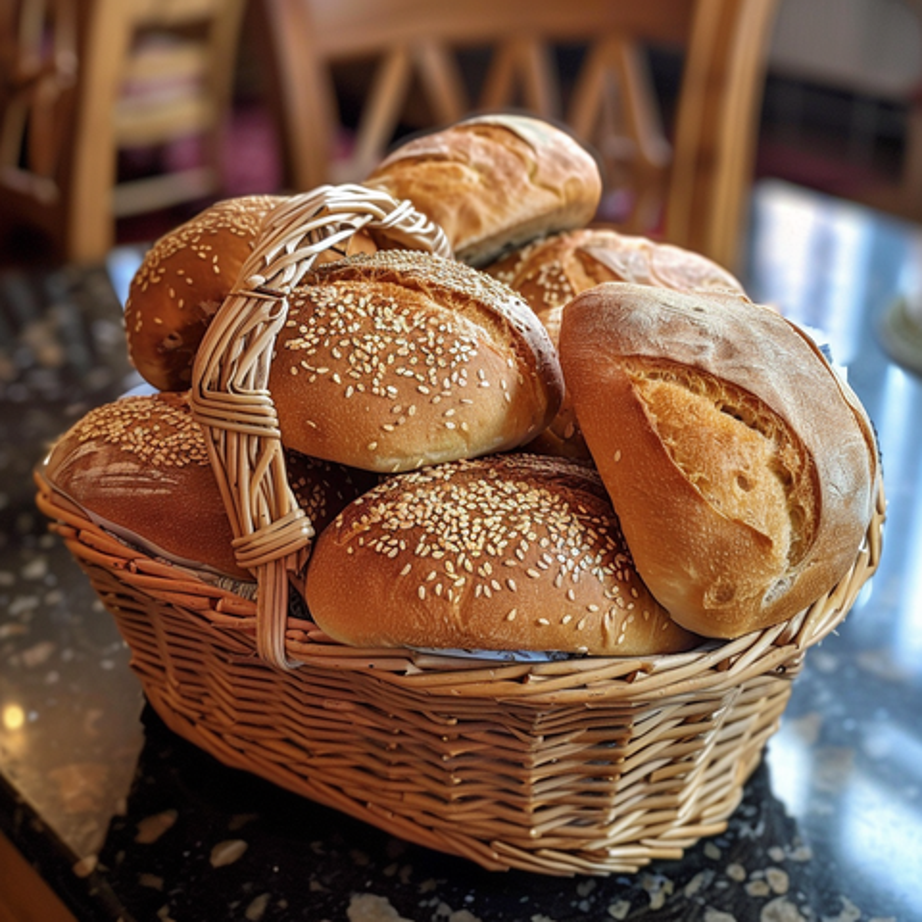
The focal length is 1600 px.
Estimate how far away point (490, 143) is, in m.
0.849
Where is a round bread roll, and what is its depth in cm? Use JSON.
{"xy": [486, 563], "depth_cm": 61.5}
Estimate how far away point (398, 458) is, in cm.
66.0
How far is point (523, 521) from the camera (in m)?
0.631
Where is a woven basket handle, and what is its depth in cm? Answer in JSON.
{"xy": [248, 383], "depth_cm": 63.0}
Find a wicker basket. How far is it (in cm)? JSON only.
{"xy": [417, 705], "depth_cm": 62.6}
